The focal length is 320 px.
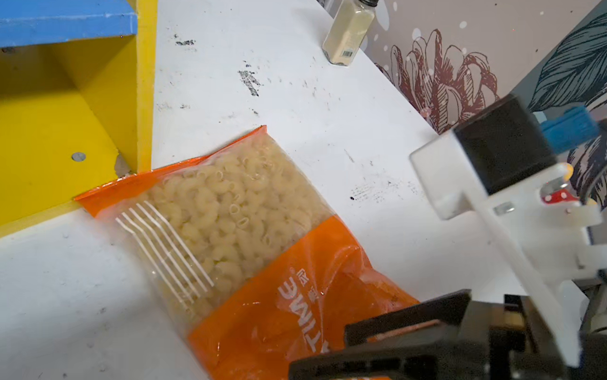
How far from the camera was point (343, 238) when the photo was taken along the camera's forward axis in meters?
0.28

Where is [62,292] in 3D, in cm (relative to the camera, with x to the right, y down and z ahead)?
(-16.5, 6.6, 21.0)

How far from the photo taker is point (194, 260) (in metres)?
0.22

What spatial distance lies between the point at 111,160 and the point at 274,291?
0.574 ft

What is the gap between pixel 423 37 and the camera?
618mm

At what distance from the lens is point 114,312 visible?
21.5 cm

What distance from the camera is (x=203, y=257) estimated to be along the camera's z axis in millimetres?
227

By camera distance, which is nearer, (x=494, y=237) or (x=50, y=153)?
(x=494, y=237)

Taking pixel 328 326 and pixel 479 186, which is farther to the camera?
pixel 328 326

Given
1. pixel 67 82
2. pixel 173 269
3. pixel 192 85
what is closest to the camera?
pixel 173 269

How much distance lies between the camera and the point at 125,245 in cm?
24.7

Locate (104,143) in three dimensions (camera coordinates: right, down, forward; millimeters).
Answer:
(-173, -36, 277)

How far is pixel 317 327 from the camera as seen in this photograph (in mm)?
232

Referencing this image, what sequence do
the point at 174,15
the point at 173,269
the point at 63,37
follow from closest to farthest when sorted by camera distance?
the point at 63,37
the point at 173,269
the point at 174,15

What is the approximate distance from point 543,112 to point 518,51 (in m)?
0.10

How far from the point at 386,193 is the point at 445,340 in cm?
31.8

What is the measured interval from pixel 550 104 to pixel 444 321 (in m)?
0.48

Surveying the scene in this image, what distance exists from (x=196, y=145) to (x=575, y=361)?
319 mm

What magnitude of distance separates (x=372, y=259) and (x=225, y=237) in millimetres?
168

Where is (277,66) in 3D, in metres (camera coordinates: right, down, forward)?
(-0.038, -0.165, 0.481)

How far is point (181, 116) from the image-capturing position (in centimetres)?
34.9

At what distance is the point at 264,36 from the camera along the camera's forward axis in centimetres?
51.3

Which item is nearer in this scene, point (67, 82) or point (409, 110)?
point (67, 82)
